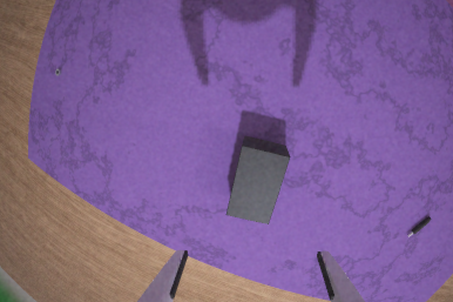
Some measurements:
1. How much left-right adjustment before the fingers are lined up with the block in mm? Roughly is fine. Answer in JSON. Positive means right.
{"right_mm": 5}
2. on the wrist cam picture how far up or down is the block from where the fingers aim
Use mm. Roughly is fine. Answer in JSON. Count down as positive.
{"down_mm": -6}
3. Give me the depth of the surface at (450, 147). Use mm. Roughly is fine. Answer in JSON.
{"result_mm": 244}
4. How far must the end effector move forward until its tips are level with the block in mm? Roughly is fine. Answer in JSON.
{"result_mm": 102}
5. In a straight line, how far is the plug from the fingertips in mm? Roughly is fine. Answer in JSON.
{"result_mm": 316}
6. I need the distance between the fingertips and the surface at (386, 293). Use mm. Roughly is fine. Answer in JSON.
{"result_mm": 413}
